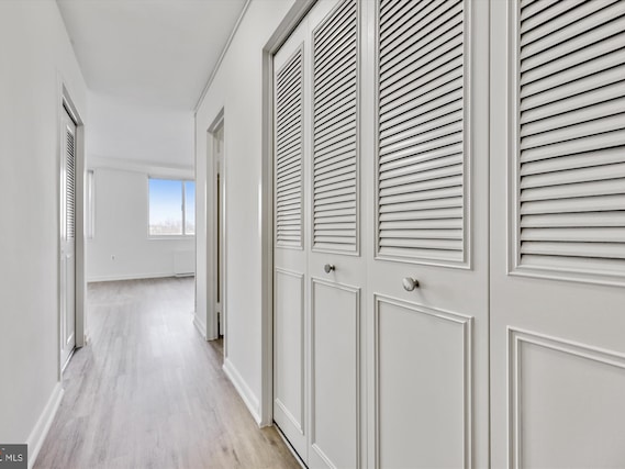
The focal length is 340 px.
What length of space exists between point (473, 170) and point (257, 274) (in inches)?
56.3

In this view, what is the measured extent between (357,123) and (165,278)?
25.1 feet

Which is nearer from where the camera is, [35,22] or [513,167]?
[513,167]

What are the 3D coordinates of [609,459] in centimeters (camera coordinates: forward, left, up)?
(60, -51, -38)

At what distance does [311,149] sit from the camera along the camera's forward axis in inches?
60.1

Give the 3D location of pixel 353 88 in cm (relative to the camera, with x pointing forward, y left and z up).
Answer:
(126, -15, 53)

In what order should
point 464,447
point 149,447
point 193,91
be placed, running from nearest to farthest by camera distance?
point 464,447
point 149,447
point 193,91

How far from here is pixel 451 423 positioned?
89 cm

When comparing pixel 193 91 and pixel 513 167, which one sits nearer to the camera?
pixel 513 167

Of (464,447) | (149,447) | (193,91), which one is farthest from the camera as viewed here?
(193,91)

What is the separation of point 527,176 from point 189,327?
3.90 meters

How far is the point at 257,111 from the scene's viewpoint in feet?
6.60

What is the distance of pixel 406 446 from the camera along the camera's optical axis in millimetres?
1033

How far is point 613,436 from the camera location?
592 millimetres

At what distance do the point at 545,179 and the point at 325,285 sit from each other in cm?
93

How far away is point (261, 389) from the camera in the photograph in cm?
192

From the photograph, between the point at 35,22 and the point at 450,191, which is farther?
the point at 35,22

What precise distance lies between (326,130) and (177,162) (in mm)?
6277

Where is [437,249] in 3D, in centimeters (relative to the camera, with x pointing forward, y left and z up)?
(92, -33, -4)

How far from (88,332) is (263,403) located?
268cm

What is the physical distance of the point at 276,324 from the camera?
191 cm

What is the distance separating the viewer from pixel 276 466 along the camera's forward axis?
5.28ft

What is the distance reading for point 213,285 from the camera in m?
3.50
